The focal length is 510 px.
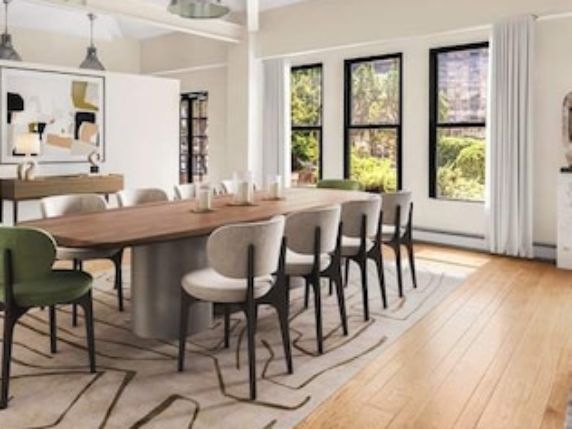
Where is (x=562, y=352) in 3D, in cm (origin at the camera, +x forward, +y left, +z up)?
(333, -161, -78)

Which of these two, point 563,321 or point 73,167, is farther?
point 73,167

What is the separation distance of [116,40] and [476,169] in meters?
6.60

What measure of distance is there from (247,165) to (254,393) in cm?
558

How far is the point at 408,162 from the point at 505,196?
1.28 metres

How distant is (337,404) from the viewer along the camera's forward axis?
102 inches

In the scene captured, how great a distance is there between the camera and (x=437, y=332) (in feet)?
11.8

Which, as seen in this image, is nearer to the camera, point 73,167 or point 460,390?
point 460,390

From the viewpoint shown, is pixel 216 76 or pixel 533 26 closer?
pixel 533 26

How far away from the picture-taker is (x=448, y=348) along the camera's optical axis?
3.33m

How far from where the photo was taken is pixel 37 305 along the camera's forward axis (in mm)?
2413

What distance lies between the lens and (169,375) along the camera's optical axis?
9.12 ft

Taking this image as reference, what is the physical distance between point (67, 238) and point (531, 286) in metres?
3.96

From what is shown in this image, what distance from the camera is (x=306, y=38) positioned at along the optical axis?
7061 mm

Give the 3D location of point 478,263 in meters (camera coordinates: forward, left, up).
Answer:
(5.60, -1.95, -0.46)

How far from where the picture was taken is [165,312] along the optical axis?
3.24 meters

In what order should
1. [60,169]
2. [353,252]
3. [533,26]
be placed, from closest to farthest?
[353,252] < [533,26] < [60,169]

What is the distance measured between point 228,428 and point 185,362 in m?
0.70

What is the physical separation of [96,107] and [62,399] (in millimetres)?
4975

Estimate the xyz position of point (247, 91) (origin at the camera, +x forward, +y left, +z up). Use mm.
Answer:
(7652, 618, 1907)

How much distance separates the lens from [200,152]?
904 cm

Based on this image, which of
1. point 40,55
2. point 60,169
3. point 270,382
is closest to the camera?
point 270,382

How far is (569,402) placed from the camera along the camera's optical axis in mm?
2695
